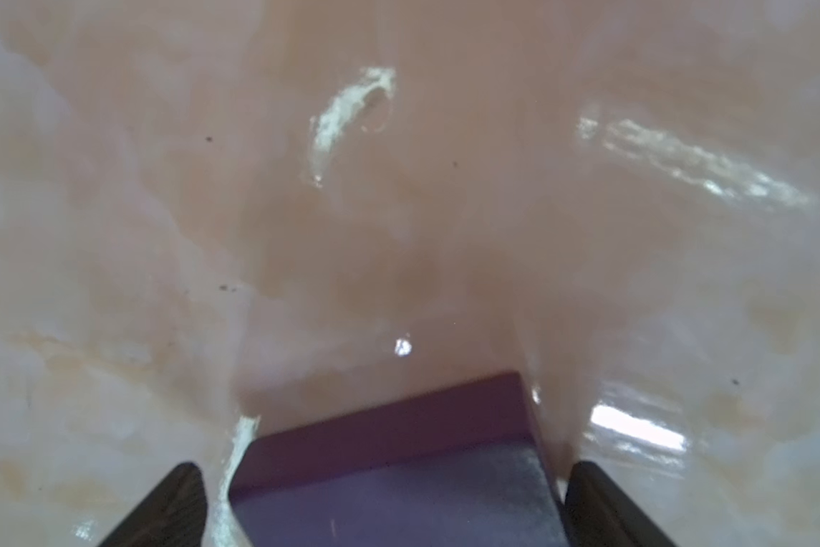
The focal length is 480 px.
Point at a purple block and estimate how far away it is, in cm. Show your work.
Position in the image: (410, 491)
Edge pixels: (250, 539), (543, 462)
Span in the image = √((543 − 250)² + (539 − 462)²) = 303 px
Real span ≈ 5.9 cm
Distance = focal length × real span / span in the image = 480 × 5.9 / 303 = 9.3 cm
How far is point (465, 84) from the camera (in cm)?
7.8
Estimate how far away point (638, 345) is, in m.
0.089
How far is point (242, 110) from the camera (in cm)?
8.4
